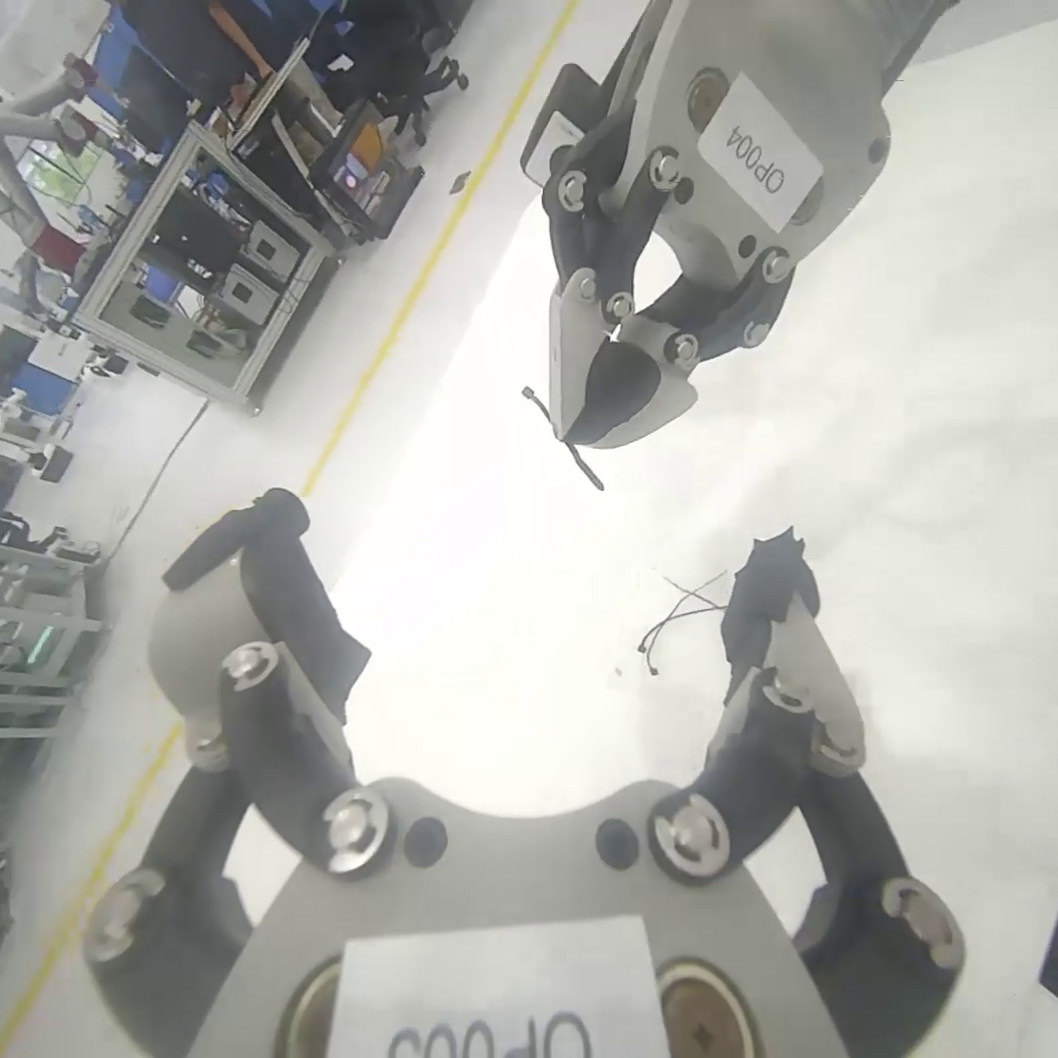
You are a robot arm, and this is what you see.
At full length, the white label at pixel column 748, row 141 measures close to 3.5 cm.
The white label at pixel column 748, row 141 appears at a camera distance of 12.1 cm.
